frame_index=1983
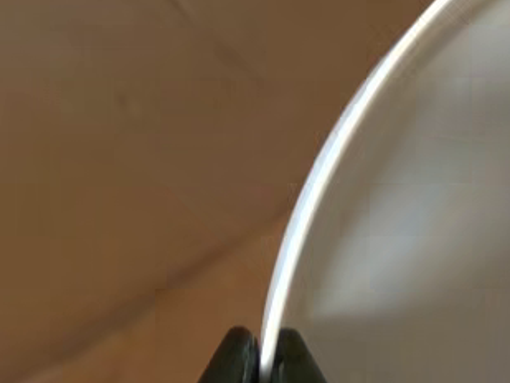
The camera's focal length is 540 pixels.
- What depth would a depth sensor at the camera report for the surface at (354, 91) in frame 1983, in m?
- roughly 0.539m
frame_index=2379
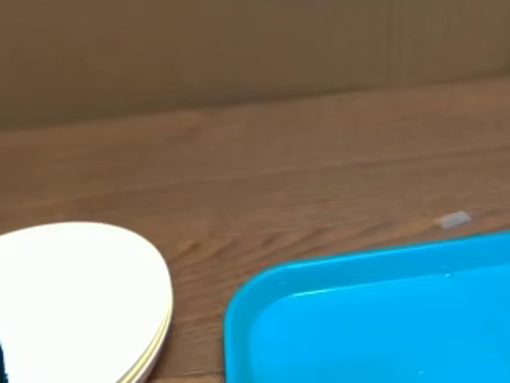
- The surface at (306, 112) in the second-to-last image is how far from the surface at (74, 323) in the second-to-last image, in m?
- roughly 0.425m
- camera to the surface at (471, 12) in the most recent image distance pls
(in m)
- roughly 0.574m
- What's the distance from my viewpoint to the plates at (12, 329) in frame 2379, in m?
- roughly 0.340m
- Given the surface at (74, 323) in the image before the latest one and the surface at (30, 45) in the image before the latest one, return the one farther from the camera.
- the surface at (74, 323) in the image before the latest one
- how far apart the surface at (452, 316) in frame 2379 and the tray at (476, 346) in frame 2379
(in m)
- roughly 0.023m
